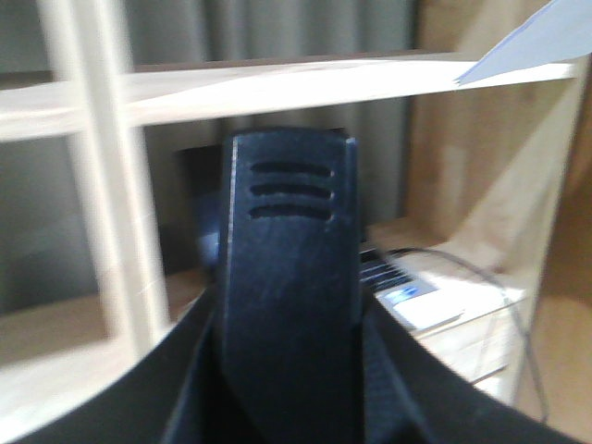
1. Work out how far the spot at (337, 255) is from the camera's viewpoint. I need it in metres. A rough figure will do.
Along the camera's viewing axis, the spot at (337, 255) is 0.10 metres out.
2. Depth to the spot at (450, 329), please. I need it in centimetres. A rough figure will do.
The spot at (450, 329) appears at a camera distance of 64 centimetres.
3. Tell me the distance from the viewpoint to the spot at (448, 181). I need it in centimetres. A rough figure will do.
The distance from the camera to the spot at (448, 181) is 84 centimetres.
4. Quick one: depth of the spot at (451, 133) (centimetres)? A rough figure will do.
In this image, the depth of the spot at (451, 133) is roughly 81 centimetres.
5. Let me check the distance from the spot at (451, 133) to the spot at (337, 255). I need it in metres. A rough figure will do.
As the crow flies, the spot at (451, 133) to the spot at (337, 255) is 0.77 metres.
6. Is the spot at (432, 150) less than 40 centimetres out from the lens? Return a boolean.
false
